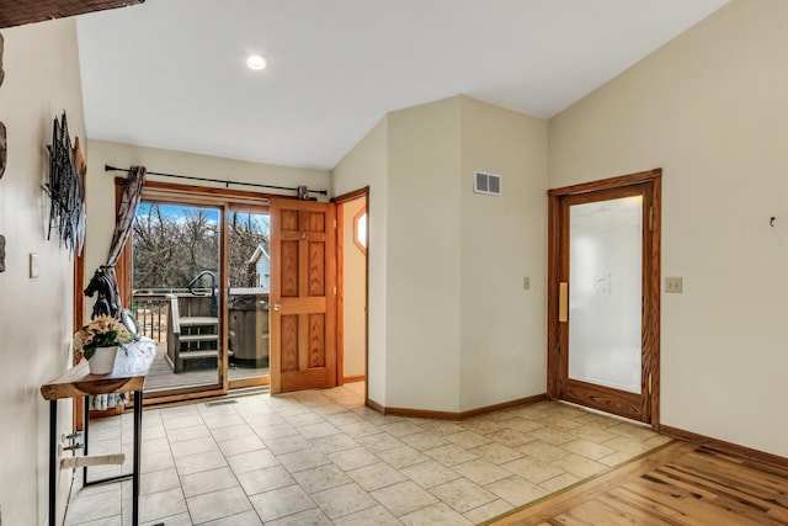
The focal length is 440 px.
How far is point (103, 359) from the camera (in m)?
2.07
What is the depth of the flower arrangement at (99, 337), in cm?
209.0
